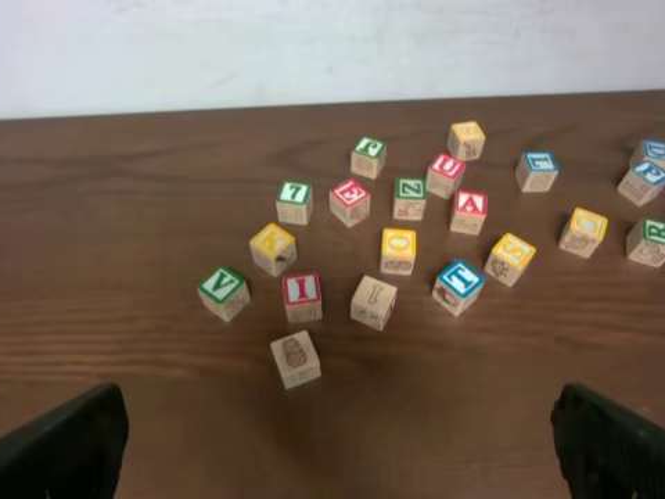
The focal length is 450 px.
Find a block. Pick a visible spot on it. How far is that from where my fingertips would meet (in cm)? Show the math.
Where the fingertips would meet: at (331, 409), depth ≈ 9.5 cm
Block: at (223, 291), depth ≈ 37.5 cm
Ahead = object depth - fingertip depth = 37.5 - 9.5 = 28.0 cm
Right of the fingertips ≈ -9.3 cm
Down from the fingertips ≈ 0.1 cm
Distance = sqrt(ahead^2 + right^2 + down^2) = sqrt(28.0^2 + (-9.3)^2 + 0.1^2) = 29.5 cm
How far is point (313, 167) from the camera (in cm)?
50.9
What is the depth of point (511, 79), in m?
0.572
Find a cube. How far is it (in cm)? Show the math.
Location: (460, 279)
Opposite edges: (442, 304), (473, 268)
Size in the image = sqrt((473 - 442)^2 + (304 - 268)^2) = 48 px
Real size ≈ 4.0 cm
Distance from the camera = focal length * real size / size in the image = 450 * 4.0 / 48 = 37.5 cm
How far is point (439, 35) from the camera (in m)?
0.519
